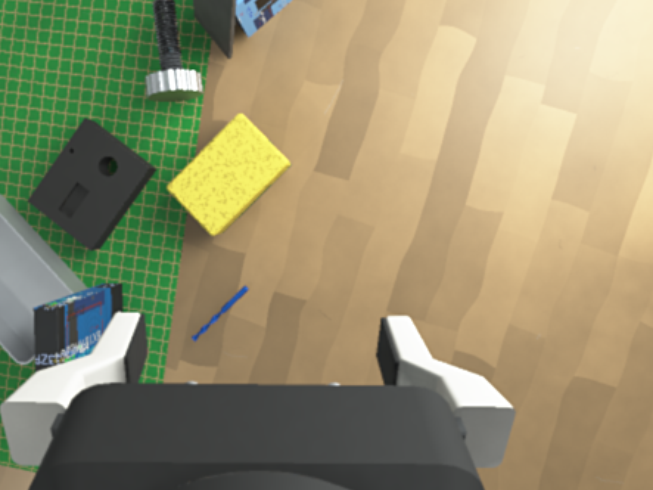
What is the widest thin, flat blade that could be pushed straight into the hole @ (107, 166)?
About 18 mm.
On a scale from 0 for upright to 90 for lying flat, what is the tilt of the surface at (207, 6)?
About 17 deg.
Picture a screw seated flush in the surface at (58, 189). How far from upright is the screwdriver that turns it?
About 0 deg.
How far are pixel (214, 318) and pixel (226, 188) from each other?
About 123 mm.
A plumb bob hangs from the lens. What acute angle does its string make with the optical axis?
About 5 deg.
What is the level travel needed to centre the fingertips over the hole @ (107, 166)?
About 193 mm.
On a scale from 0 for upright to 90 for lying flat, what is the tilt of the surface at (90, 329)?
About 0 deg.
